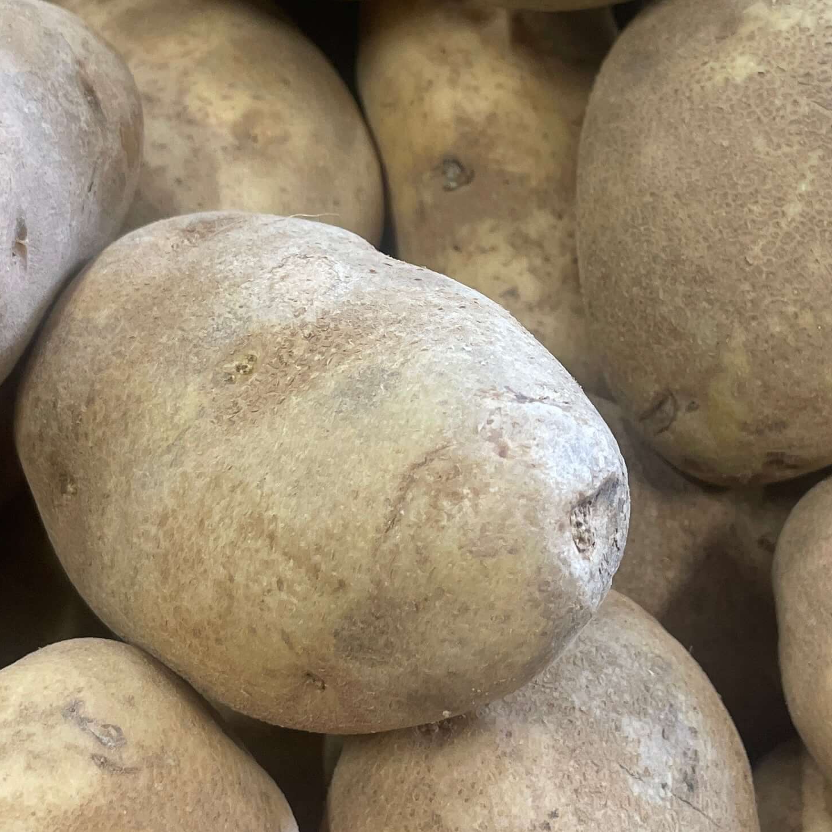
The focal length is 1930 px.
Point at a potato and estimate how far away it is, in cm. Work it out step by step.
Pixel: (316, 471)
Endpoints: (37, 347), (595, 605)
Apparent size = sqrt((595 - 37)**2 + (605 - 347)**2) = 615 px
True size ~ 10.8 cm
Distance = focal length * true size / apparent size = 1930 * 10.8 / 615 = 33.9 cm
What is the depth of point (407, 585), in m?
0.324
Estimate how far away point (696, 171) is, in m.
0.419
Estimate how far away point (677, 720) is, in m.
0.383
